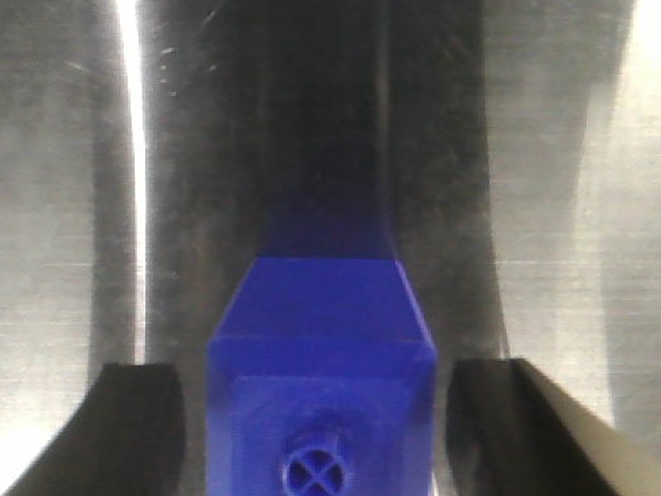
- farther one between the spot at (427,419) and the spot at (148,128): the spot at (148,128)
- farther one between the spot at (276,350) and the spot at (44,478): the spot at (276,350)
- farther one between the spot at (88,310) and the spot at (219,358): the spot at (88,310)
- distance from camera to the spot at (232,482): 12.7 cm
